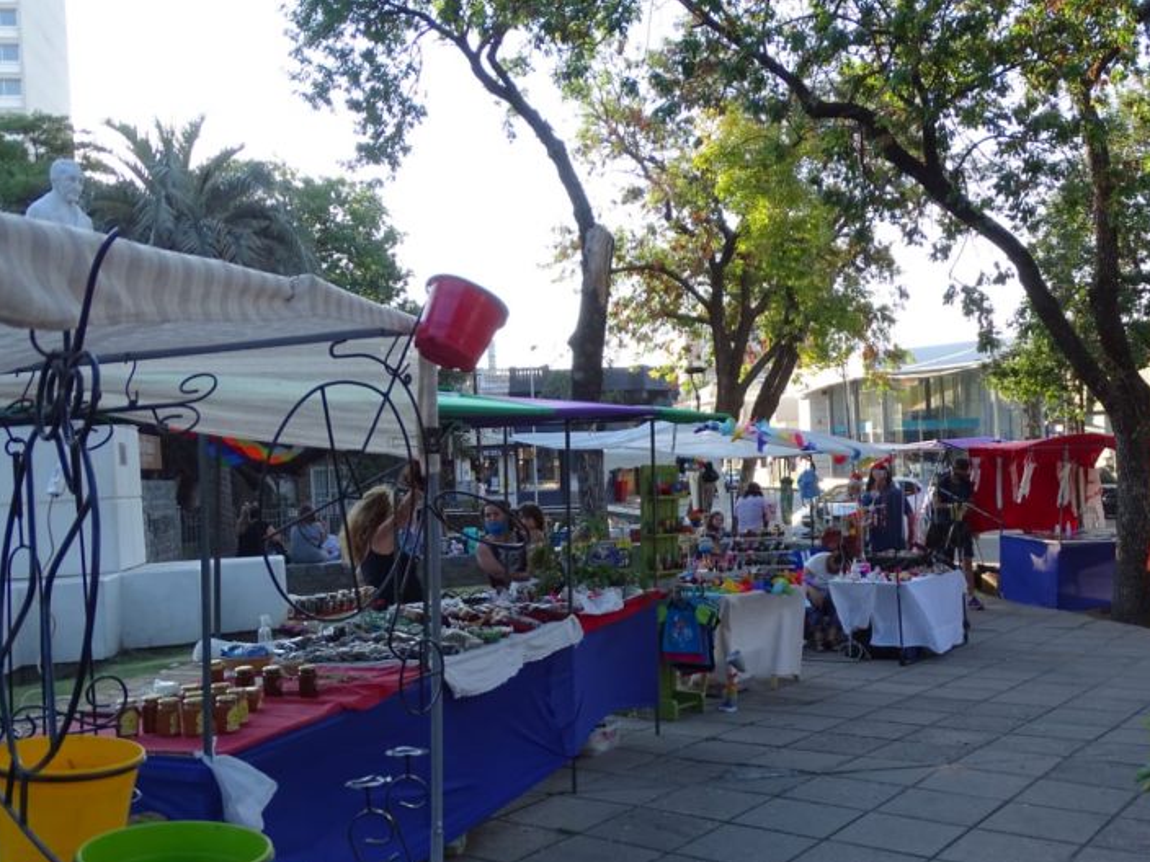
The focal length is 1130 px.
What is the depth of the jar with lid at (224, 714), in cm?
399.0
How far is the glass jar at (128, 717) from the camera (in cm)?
402.0
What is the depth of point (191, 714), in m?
3.958
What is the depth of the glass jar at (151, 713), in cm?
404.7
